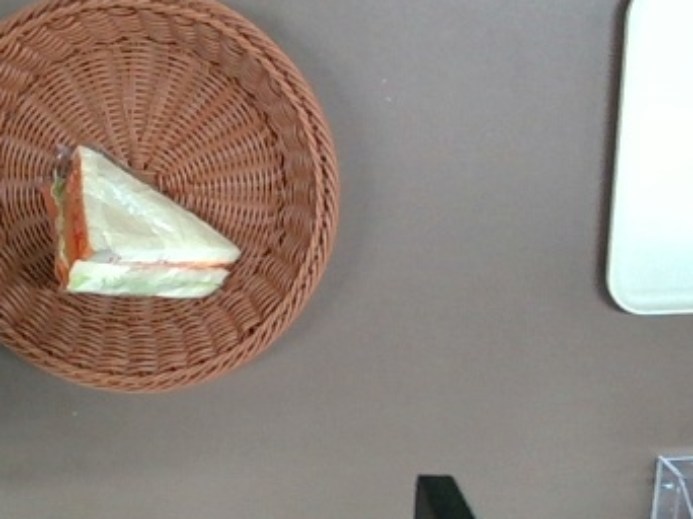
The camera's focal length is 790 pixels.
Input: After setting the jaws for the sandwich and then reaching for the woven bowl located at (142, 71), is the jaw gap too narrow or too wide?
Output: too narrow
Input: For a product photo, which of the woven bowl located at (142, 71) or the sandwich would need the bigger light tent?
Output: the woven bowl
